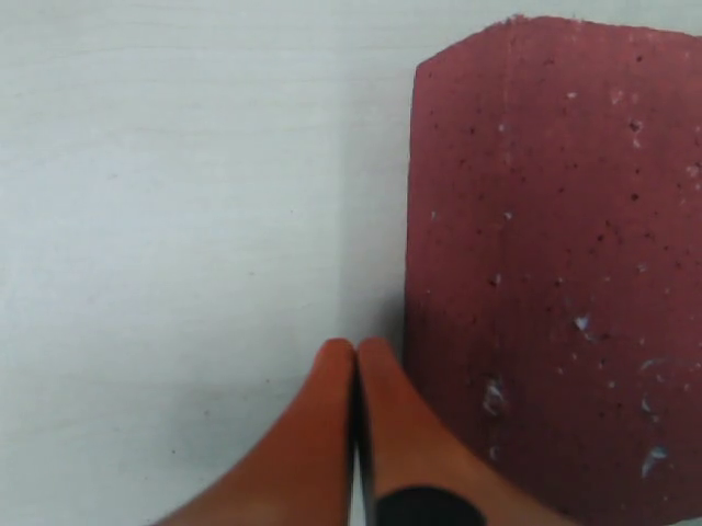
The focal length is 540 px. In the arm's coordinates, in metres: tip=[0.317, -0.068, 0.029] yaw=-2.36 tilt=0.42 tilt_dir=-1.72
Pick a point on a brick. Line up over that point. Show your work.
Brick: at (561, 273)
Where the gripper would land: (311, 337)
Offset right in the picture ≈ 0.033 m
Offset up in the picture ≈ 0.026 m
Picture right, in the arm's axes = (cos(yaw), sin(yaw)) = (cos(-2.36), sin(-2.36)) = (-0.710, -0.704)
Picture up, in the arm's axes = (-sin(yaw), cos(yaw)) = (0.704, -0.710)
Move = offset right × picture right + offset up × picture up = 0.033 × (-0.710, -0.704) + 0.026 × (0.704, -0.710) = (-0.005, -0.042) m
New position = tip + move = (0.317, -0.068) + (-0.005, -0.042) = (0.312, -0.110) m
Length of the move = √((-0.005)² + (-0.042)²) = 0.042 m
Already lined up (within 0.02 m)? 0.042 ≥ 0.02, so no
